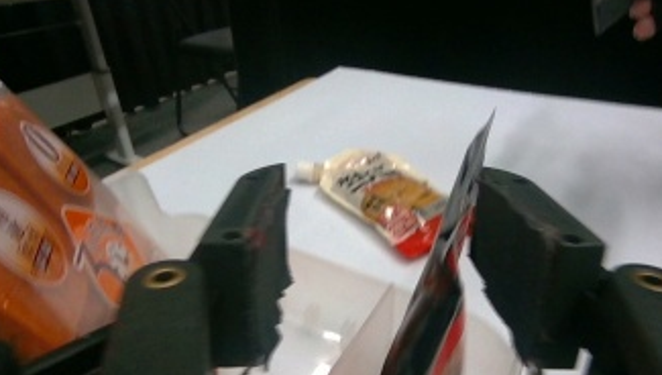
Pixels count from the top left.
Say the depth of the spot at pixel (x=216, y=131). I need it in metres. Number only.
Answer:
0.549
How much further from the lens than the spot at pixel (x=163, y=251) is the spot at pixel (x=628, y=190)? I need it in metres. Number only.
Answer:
0.110
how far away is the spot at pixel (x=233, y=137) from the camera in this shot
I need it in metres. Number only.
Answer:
0.533
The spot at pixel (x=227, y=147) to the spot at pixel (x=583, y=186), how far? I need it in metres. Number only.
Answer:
0.373
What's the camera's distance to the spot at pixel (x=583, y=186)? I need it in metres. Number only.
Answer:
0.407
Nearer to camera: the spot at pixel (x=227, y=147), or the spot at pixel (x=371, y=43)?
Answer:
spot at pixel (x=227, y=147)
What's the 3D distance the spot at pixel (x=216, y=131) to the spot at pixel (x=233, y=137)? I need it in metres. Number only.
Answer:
0.030
